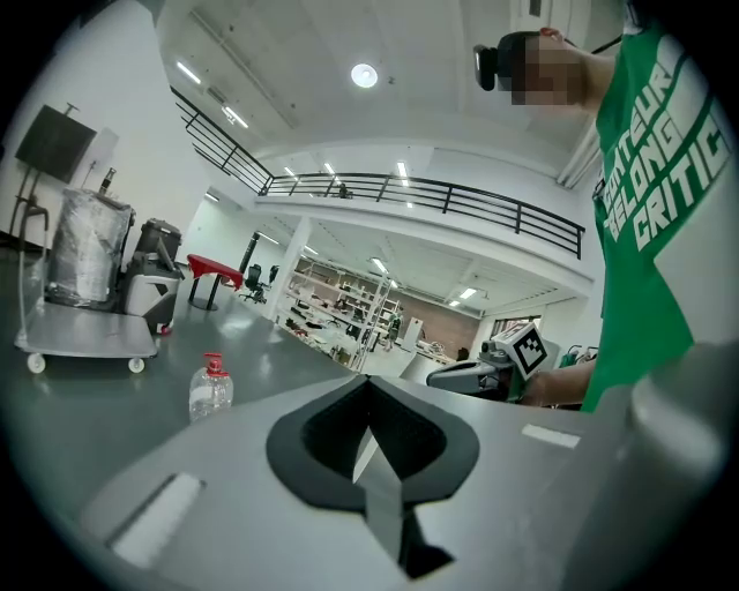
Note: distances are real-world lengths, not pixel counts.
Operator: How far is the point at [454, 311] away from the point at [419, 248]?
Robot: ~4.6 m
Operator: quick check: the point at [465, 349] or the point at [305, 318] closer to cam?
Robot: The point at [305, 318]
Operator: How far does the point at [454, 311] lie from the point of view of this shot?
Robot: ~7.1 m
